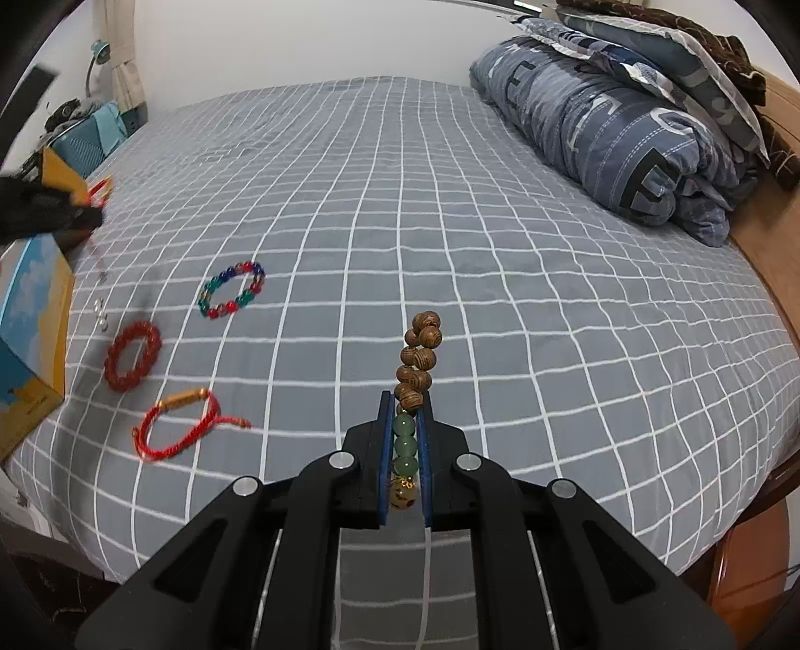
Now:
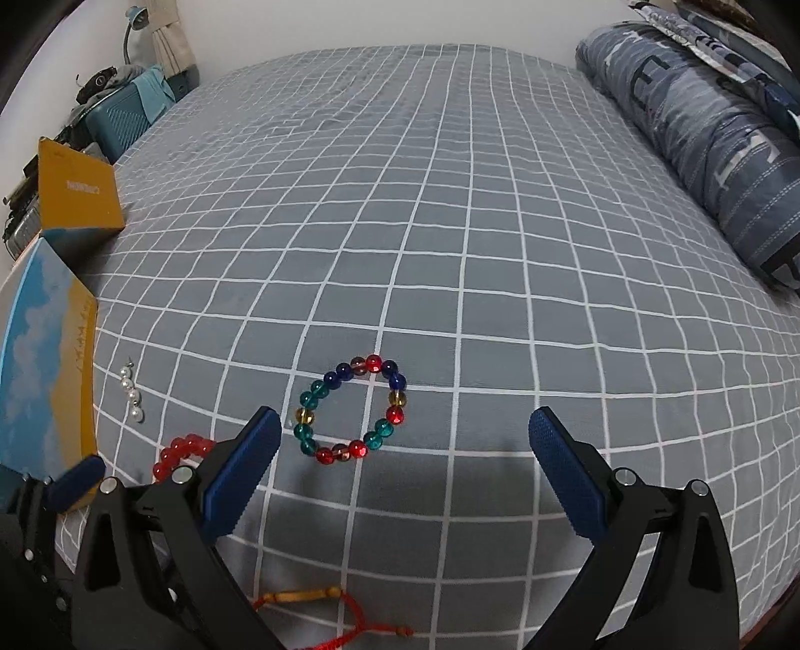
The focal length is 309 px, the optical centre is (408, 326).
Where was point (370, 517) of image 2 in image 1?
[232, 344]
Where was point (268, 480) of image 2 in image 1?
[178, 336]
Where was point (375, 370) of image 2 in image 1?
[249, 270]
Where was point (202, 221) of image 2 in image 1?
[154, 219]
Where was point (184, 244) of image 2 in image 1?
[141, 233]
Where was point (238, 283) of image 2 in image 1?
[177, 246]
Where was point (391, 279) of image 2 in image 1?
[268, 230]
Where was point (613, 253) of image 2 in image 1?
[437, 203]
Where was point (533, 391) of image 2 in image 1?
[343, 271]
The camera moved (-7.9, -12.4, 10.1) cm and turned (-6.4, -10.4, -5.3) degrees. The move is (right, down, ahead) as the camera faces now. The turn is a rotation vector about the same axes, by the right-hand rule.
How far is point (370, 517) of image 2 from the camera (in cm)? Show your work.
In image 1: (232, 344)
Lens distortion: too large to triangulate
Depth ≈ 13.9 cm
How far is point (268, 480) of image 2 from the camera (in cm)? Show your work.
In image 1: (178, 336)
Lens distortion: too large to triangulate
Depth ≈ 14.8 cm
